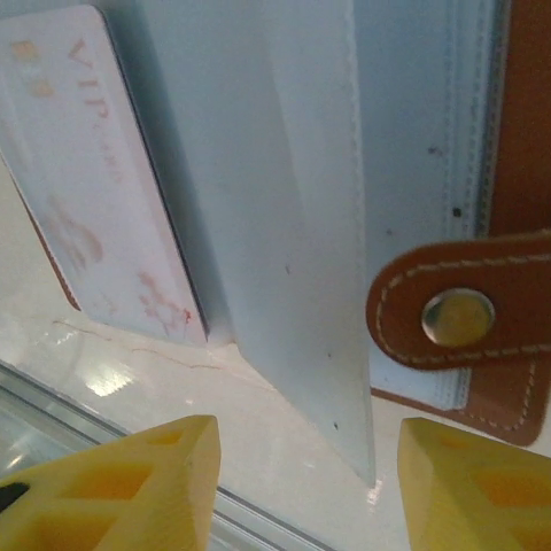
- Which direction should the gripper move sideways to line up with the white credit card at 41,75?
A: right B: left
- B: left
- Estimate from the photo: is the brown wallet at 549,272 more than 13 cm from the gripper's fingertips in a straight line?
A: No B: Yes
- A: No
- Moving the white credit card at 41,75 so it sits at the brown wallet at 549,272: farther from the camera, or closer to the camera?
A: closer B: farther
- A: closer
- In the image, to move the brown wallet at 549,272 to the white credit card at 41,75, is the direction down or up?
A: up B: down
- A: up
